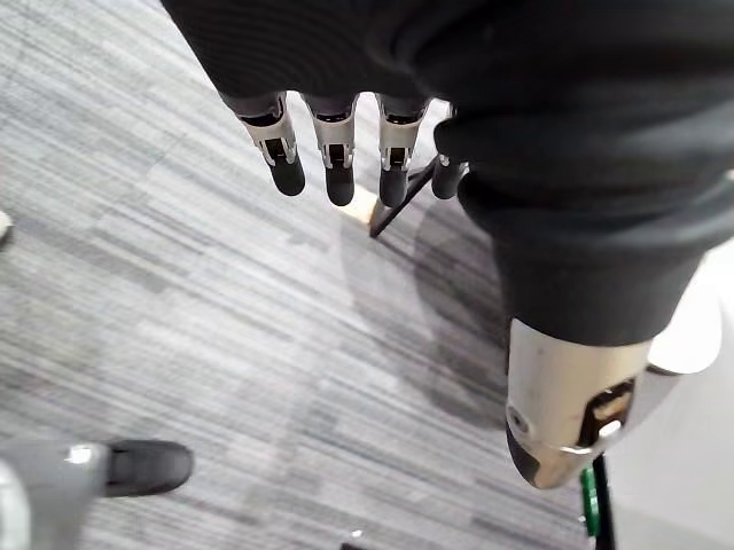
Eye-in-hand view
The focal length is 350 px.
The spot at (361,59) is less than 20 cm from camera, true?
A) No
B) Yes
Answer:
B
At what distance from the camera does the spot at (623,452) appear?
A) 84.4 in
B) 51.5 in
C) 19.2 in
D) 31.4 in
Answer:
D
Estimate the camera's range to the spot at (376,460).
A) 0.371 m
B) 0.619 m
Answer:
B
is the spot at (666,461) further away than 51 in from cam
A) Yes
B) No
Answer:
B
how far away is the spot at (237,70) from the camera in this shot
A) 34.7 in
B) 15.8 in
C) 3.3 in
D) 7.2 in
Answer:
C
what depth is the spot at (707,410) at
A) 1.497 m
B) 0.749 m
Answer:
B
